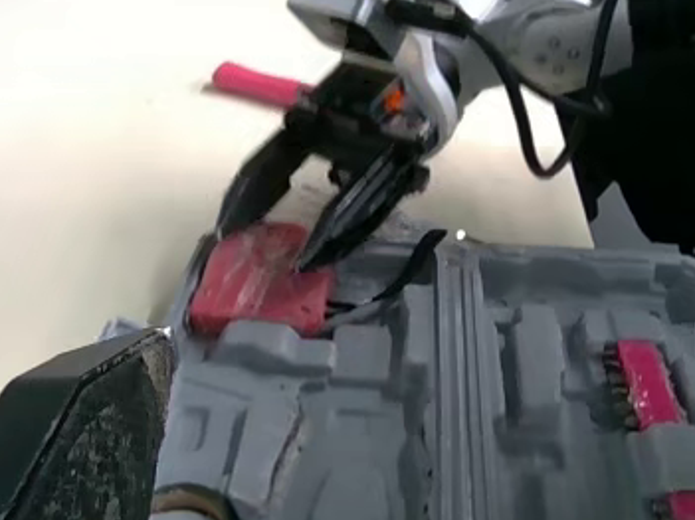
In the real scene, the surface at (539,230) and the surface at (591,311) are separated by 2.9 inches, point to point.
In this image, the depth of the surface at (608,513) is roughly 10.4 inches.
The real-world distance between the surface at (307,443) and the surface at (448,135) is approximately 5.9 inches.
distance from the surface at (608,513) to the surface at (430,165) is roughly 9.7 inches
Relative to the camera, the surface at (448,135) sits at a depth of 13.6 inches.
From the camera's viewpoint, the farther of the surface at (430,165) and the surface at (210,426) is the surface at (430,165).
